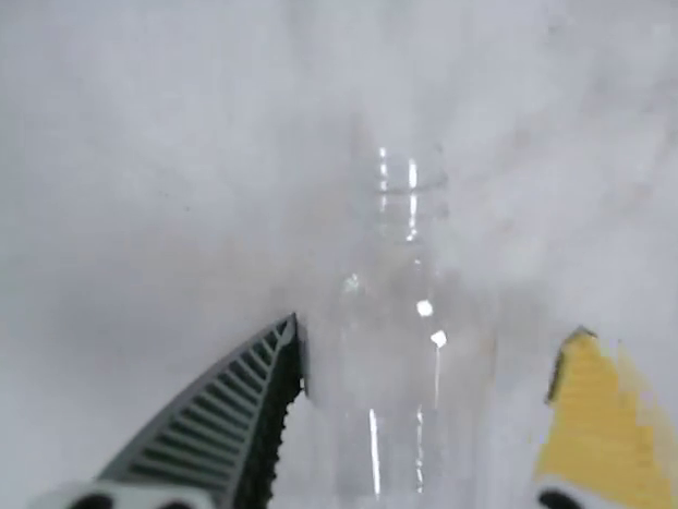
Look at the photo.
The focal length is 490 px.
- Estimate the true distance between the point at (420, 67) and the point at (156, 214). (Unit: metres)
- 0.072 metres
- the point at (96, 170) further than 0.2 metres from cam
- No
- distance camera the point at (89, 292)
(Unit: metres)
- 0.131 metres
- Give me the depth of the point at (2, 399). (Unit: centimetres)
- 14.3 centimetres
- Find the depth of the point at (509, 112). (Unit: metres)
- 0.112 metres
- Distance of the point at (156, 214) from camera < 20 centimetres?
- Yes
